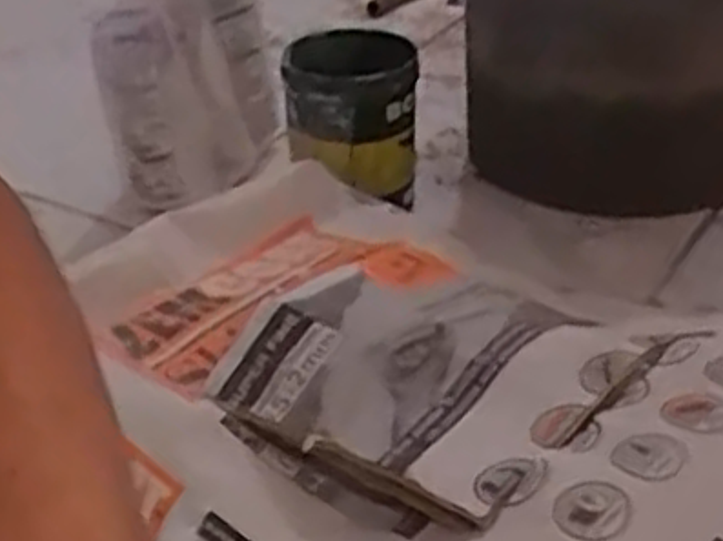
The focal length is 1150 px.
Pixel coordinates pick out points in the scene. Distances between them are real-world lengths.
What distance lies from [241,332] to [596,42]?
0.381 m

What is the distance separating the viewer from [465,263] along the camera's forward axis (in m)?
0.702

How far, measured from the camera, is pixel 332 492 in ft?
1.932

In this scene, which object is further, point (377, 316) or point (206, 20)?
point (206, 20)

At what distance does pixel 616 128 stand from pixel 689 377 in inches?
14.25

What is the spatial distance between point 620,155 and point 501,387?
0.375 meters

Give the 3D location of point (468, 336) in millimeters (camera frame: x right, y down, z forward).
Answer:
(55, 34, 589)

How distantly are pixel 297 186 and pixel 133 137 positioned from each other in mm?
130

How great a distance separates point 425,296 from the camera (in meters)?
0.636

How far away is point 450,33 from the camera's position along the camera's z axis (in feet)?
3.691

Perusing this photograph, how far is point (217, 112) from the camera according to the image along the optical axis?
928mm

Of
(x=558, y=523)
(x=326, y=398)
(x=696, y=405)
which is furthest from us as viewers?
(x=326, y=398)

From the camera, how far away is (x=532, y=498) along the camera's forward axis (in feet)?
1.651

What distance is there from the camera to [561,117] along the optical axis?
903mm

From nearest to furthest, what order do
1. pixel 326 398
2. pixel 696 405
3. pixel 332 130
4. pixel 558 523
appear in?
1. pixel 558 523
2. pixel 696 405
3. pixel 326 398
4. pixel 332 130

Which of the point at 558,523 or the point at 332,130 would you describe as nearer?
the point at 558,523

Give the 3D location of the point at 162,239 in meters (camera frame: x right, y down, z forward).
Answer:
(-0.131, -0.020, 0.760)

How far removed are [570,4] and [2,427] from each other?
0.641m

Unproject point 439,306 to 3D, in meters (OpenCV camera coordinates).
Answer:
(0.041, 0.019, 0.611)

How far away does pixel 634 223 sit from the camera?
0.876m

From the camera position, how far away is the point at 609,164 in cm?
89.7

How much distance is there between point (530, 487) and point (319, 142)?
0.410 meters
